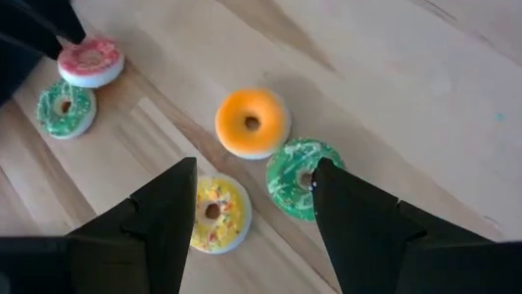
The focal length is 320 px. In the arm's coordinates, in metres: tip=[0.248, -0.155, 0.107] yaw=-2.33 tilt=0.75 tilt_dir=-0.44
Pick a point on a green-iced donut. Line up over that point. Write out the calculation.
Green-iced donut: at (292, 165)
Where the gripper would land: (288, 201)
Offset right in the picture: about 0.003 m
Offset up in the picture: about 0.021 m
Picture right, in the arm's axes = (cos(yaw), sin(yaw)) = (cos(-2.33), sin(-2.33)) = (-0.688, -0.725)
Picture up, in the arm's axes = (-sin(yaw), cos(yaw)) = (0.725, -0.688)
Move = offset right * picture right + offset up * picture up = 0.003 * (-0.688, -0.725) + 0.021 * (0.725, -0.688) = (0.013, -0.017) m
Goal = tip + move = (0.248, -0.155) + (0.013, -0.017) = (0.261, -0.172) m
Length of the move = sqrt(0.013^2 + (-0.017)^2) = 0.021 m
Lined up before moving (within 0.02 m)? 0.021 >= 0.02, so no
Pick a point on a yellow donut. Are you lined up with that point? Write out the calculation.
Yellow donut: at (222, 220)
Where the gripper would land: (288, 201)
Offset right in the picture: about -0.040 m
Offset up in the picture: about -0.010 m
Picture right, in the arm's axes = (cos(yaw), sin(yaw)) = (cos(-2.33), sin(-2.33)) = (-0.688, -0.725)
Picture up, in the arm's axes = (-sin(yaw), cos(yaw)) = (0.725, -0.688)
Move = offset right * picture right + offset up * picture up = -0.040 * (-0.688, -0.725) + (-0.010) * (0.725, -0.688) = (0.020, 0.036) m
Goal = tip + move = (0.248, -0.155) + (0.020, 0.036) = (0.268, -0.119) m
Length of the move = sqrt(0.020^2 + 0.036^2) = 0.041 m
Lined up (within 0.02 m)? 0.041 >= 0.02, so no
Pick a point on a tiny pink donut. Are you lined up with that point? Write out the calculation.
Tiny pink donut: at (89, 60)
Where the gripper would land: (288, 201)
Offset right in the picture: about -0.142 m
Offset up in the picture: about 0.108 m
Picture right, in the arm's axes = (cos(yaw), sin(yaw)) = (cos(-2.33), sin(-2.33)) = (-0.688, -0.725)
Picture up, in the arm's axes = (-sin(yaw), cos(yaw)) = (0.725, -0.688)
Move = offset right * picture right + offset up * picture up = -0.142 * (-0.688, -0.725) + 0.108 * (0.725, -0.688) = (0.176, 0.029) m
Goal = tip + move = (0.248, -0.155) + (0.176, 0.029) = (0.424, -0.126) m
Length of the move = sqrt(0.176^2 + 0.029^2) = 0.178 m
Lined up (within 0.02 m)? 0.178 >= 0.02, so no
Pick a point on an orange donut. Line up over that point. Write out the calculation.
Orange donut: at (253, 118)
Where the gripper would land: (288, 201)
Offset right in the picture: about -0.020 m
Offset up in the picture: about 0.055 m
Picture right, in the arm's axes = (cos(yaw), sin(yaw)) = (cos(-2.33), sin(-2.33)) = (-0.688, -0.725)
Picture up, in the arm's axes = (-sin(yaw), cos(yaw)) = (0.725, -0.688)
Move = offset right * picture right + offset up * picture up = -0.020 * (-0.688, -0.725) + 0.055 * (0.725, -0.688) = (0.054, -0.023) m
Goal = tip + move = (0.248, -0.155) + (0.054, -0.023) = (0.302, -0.178) m
Length of the move = sqrt(0.054^2 + (-0.023)^2) = 0.059 m
Lined up before moving (within 0.02 m)? 0.059 >= 0.02, so no
